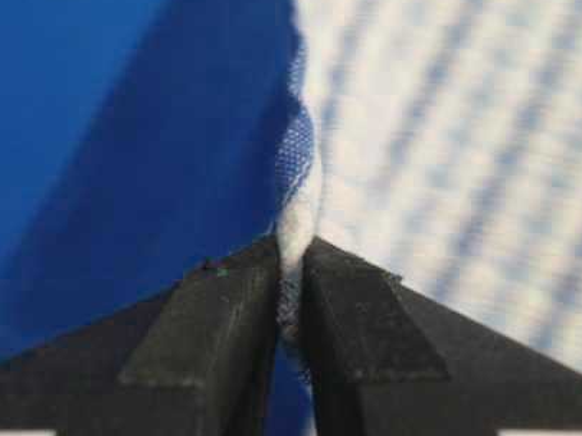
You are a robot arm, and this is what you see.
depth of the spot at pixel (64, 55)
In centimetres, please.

Its depth is about 23.0cm.

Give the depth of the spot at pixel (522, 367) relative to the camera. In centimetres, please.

Approximately 9.7cm.

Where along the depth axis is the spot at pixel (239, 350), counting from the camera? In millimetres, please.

About 106mm from the camera.

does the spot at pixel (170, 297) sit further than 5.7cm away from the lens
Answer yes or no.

yes

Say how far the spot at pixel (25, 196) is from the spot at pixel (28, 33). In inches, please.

My estimate is 1.7in.

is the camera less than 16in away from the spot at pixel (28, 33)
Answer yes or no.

yes

